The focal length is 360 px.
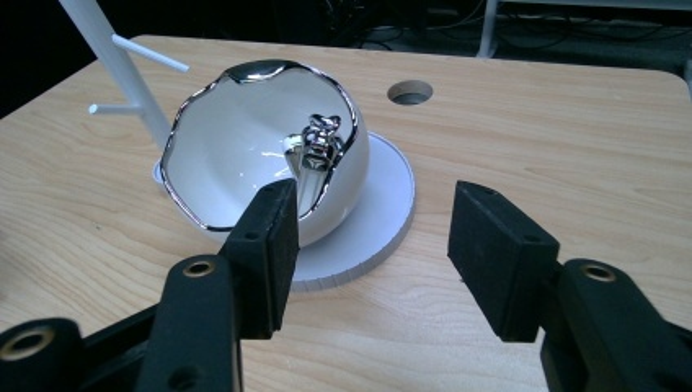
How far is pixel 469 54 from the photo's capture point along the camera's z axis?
1.592 metres

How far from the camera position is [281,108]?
0.268 metres

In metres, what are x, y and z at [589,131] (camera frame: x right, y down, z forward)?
(0.216, -0.057, 0.311)

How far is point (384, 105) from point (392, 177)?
0.402ft

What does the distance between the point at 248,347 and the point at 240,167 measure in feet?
0.440

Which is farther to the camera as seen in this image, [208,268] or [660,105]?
[660,105]

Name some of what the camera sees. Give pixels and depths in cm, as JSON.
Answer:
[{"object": "white post", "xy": [102, 43], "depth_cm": 25.2}, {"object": "white shell-shaped bowl", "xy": [237, 138], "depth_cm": 28.0}]

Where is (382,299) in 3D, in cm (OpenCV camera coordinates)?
(2.5, 6.9, 23.7)

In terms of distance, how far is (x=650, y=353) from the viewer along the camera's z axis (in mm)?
50

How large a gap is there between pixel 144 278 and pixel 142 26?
1020 millimetres

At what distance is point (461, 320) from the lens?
22.0 centimetres

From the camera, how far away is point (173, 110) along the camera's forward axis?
447 mm

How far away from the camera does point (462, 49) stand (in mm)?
1633

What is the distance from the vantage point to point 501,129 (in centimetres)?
33.0

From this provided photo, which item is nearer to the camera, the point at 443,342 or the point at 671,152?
the point at 443,342

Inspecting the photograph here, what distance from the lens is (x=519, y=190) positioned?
28.0 centimetres

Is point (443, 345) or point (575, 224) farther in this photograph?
point (575, 224)

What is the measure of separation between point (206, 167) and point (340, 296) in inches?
5.47
